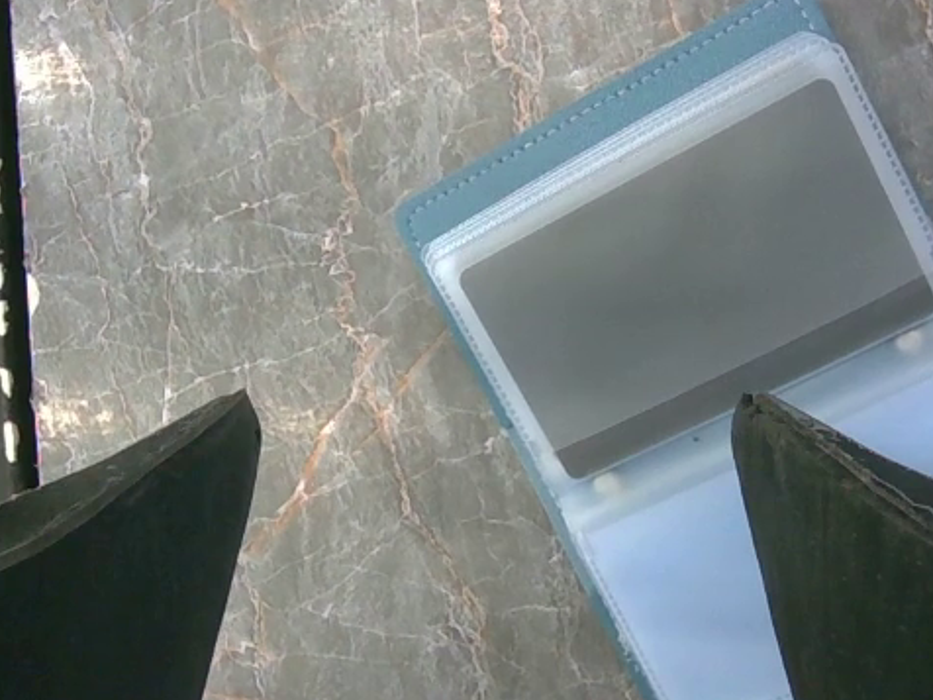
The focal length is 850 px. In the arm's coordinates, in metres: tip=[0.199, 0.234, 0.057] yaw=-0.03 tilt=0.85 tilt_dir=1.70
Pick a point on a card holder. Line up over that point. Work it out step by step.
Card holder: at (681, 255)
Spot straight below the gripper: (525, 384)
Error right in the picture ≈ 0.033 m
Error up in the picture ≈ 0.028 m
Picture right, in the arm's axes = (cos(yaw), sin(yaw)) = (cos(-0.03), sin(-0.03)) = (1.000, -0.030)
Picture up, in the arm's axes = (-sin(yaw), cos(yaw)) = (0.030, 1.000)
Move = error right * picture right + error up * picture up = 0.033 * (1.000, -0.030) + 0.028 * (0.030, 1.000) = (0.034, 0.027) m
Goal = tip + move = (0.199, 0.234) + (0.034, 0.027) = (0.233, 0.261) m
Distance to move = sqrt(0.034^2 + 0.027^2) = 0.043 m
Lined up before moving (within 0.02 m)? 0.043 >= 0.02, so no
